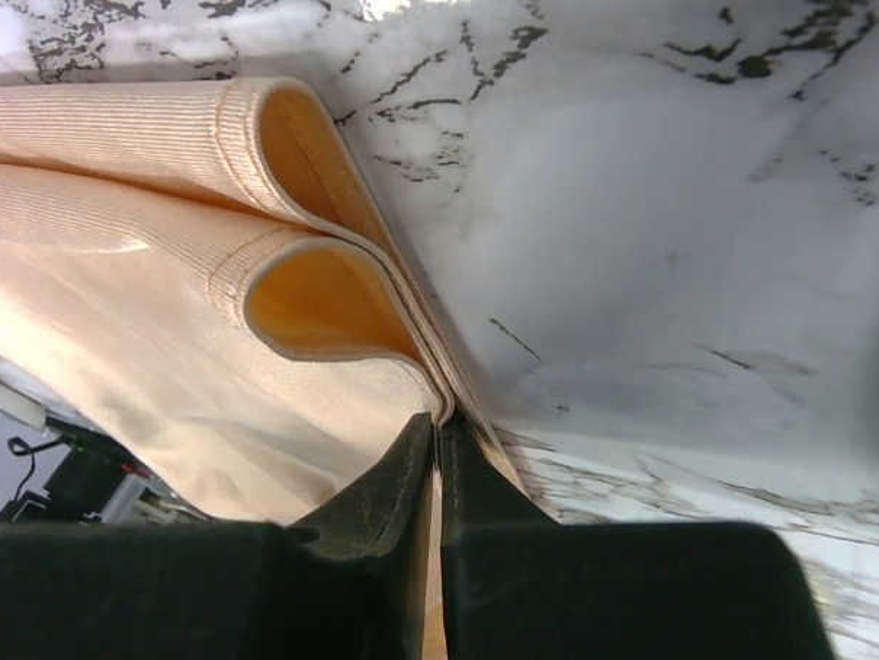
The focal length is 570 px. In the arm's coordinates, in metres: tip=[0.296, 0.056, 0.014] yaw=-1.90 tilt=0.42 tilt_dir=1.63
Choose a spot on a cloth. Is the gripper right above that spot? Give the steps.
Cloth: pixel (205, 284)
Going straight down, the gripper lands at: (446, 412)
Gap right in the picture: about -0.023 m
Gap up in the picture: about 0.074 m
Picture right, in the arm's axes = (cos(yaw), sin(yaw)) = (cos(-1.90), sin(-1.90)) = (-0.323, -0.946)
Picture up, in the arm's axes = (-sin(yaw), cos(yaw)) = (0.946, -0.323)
Move = gap right * picture right + gap up * picture up = -0.023 * (-0.323, -0.946) + 0.074 * (0.946, -0.323) = (0.077, -0.002) m
New position = tip + move = (0.296, 0.056) + (0.077, -0.002) = (0.373, 0.054) m
Length of the move = sqrt(0.077^2 + (-0.002)^2) = 0.077 m
Lined up (within 0.02 m)? 0.077 >= 0.02, so no
